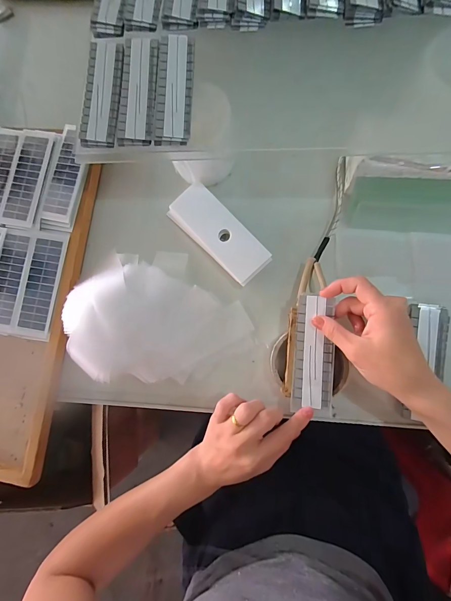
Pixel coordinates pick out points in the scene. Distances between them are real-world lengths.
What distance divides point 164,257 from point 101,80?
22.2 cm

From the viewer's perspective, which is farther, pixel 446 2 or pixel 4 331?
pixel 4 331

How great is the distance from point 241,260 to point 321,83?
224mm

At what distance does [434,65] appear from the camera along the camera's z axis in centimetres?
32.4

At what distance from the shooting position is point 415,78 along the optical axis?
1.079 feet

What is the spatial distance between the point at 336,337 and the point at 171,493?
10.06 inches

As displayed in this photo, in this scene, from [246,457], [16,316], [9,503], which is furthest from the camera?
[9,503]

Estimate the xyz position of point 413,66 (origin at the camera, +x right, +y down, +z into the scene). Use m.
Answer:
(0.203, -0.252, 0.329)

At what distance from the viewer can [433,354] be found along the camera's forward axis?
0.36 m

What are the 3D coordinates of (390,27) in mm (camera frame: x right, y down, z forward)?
(180, -299, 333)

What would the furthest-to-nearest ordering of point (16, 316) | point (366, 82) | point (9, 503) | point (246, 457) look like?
point (9, 503) > point (16, 316) > point (366, 82) > point (246, 457)

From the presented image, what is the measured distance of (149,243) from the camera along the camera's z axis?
1.806 feet

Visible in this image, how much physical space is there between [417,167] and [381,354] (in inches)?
8.46

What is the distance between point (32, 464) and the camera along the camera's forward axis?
0.39m

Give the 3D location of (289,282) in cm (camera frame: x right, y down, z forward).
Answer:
(8.5, -2.5, 40.6)

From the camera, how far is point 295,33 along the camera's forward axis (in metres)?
0.35

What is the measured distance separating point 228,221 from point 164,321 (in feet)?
0.51

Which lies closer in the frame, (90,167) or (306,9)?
(306,9)

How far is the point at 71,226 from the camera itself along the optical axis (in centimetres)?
43.1

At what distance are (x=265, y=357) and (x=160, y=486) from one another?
19.4 cm

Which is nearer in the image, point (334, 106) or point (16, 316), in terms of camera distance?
point (334, 106)

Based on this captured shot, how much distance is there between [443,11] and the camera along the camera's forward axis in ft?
1.05

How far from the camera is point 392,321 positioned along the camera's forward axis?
287mm
